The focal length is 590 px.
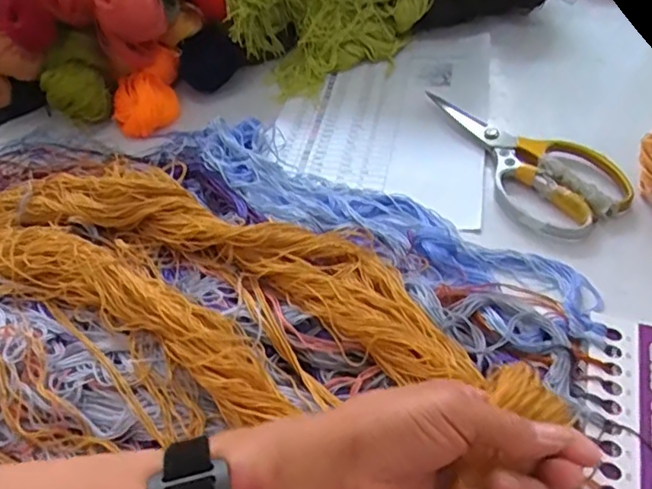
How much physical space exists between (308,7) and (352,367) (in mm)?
432

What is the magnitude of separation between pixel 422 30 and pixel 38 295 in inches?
19.30

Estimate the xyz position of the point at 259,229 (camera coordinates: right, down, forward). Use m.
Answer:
(-0.050, -0.011, 0.439)

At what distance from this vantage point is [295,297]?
414 millimetres

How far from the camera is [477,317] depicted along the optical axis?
15.82 inches

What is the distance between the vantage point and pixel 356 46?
647 mm

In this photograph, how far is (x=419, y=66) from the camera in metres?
0.637

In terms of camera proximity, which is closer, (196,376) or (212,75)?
(196,376)

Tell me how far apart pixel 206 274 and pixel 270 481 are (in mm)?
208

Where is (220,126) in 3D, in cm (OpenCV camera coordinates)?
(-9.8, -11.0, 54.8)

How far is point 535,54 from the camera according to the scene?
2.096 ft

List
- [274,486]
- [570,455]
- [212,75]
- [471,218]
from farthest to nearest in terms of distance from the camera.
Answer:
[212,75] > [471,218] > [570,455] > [274,486]

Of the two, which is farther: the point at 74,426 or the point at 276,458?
the point at 74,426

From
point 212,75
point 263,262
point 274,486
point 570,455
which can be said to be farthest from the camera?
point 212,75

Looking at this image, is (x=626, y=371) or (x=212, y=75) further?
(x=212, y=75)

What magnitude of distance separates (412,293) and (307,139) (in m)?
0.233

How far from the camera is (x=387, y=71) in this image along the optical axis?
2.109 ft

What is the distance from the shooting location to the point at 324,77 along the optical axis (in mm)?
641

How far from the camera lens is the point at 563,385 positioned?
368 mm

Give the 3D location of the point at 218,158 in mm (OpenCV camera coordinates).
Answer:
(-95, -76, 525)

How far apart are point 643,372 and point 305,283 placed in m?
0.225

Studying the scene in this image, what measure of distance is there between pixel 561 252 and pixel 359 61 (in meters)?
0.326

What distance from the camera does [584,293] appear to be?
0.419 metres
